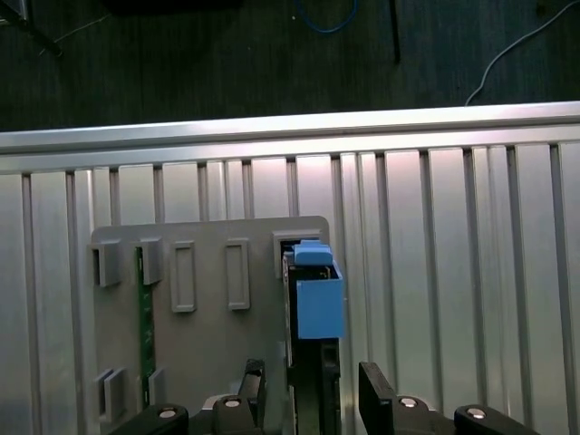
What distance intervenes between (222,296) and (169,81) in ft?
3.393

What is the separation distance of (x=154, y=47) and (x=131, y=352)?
1.115 meters

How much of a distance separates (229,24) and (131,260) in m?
1.080

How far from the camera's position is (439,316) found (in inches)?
12.36

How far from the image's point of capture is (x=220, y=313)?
0.995 ft

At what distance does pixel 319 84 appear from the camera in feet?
3.769

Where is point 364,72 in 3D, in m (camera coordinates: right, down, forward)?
(0.241, -0.484, 1.156)

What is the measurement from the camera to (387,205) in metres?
0.317

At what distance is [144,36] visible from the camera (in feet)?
3.745

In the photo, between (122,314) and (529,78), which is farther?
(529,78)

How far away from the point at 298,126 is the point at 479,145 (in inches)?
6.43

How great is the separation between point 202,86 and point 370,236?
1000 mm

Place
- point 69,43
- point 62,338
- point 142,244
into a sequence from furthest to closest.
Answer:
point 69,43 → point 62,338 → point 142,244

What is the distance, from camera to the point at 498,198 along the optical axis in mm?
317

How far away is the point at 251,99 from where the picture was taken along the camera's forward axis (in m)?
1.142

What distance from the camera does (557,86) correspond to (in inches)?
46.57

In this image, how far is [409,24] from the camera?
1.170m

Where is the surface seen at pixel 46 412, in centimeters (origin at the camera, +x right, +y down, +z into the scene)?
(-21.2, 16.6, 30.8)

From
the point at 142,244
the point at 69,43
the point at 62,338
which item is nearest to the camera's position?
the point at 142,244

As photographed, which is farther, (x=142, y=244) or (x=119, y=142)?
(x=119, y=142)

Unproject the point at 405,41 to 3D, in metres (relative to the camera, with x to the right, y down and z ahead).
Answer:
(0.378, -0.592, 1.167)

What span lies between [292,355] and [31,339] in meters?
0.273
